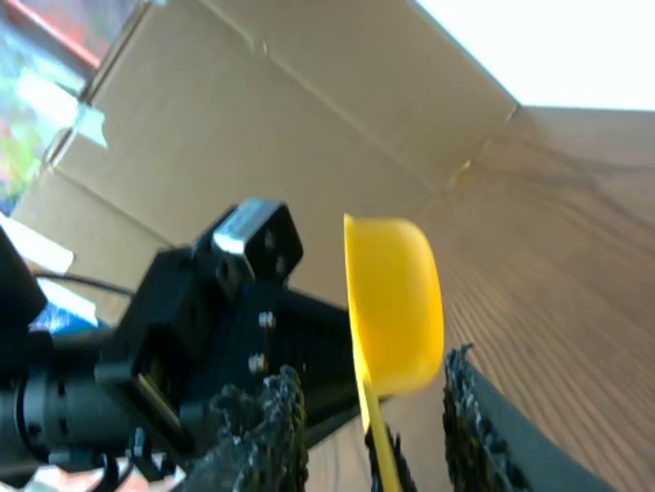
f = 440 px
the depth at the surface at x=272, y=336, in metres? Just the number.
0.174

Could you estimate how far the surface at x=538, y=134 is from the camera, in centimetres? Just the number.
66.5

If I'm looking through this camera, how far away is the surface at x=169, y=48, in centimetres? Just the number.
73.7

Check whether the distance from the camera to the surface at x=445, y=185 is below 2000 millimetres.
yep

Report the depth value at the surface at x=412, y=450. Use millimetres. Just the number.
480

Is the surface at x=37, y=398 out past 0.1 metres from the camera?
yep

